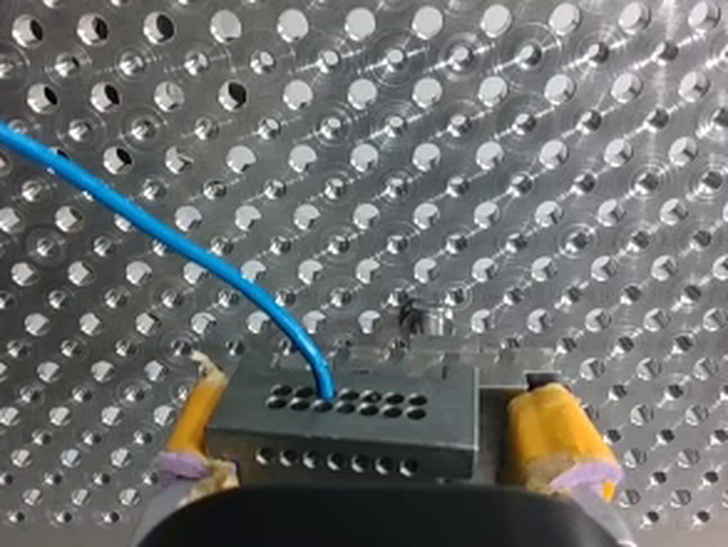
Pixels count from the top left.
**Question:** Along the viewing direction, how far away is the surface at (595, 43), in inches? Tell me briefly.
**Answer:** Roughly 8.6 inches.

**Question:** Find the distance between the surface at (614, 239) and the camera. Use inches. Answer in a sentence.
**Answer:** It's about 9.6 inches away.

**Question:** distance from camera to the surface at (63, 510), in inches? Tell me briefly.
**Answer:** About 11.9 inches from the camera.

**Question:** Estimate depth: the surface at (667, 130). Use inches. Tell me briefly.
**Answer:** Roughly 9.0 inches.

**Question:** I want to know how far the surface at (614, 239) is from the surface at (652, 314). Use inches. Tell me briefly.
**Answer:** Estimated: 1.2 inches.

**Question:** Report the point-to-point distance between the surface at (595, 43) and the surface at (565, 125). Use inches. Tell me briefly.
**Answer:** Just about 1.0 inches.

